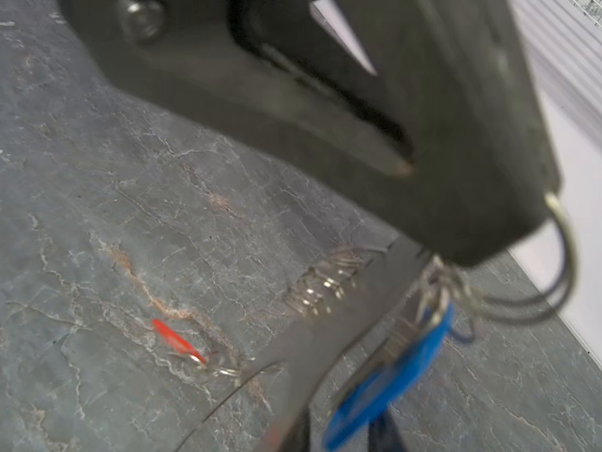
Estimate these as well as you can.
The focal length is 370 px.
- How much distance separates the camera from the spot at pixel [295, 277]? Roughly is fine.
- 356 millimetres.
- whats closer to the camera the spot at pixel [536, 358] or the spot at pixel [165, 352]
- The spot at pixel [165, 352].
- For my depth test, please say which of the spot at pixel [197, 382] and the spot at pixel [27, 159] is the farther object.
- The spot at pixel [27, 159] lies farther out.
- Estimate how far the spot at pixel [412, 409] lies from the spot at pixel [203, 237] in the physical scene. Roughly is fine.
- About 239 millimetres.
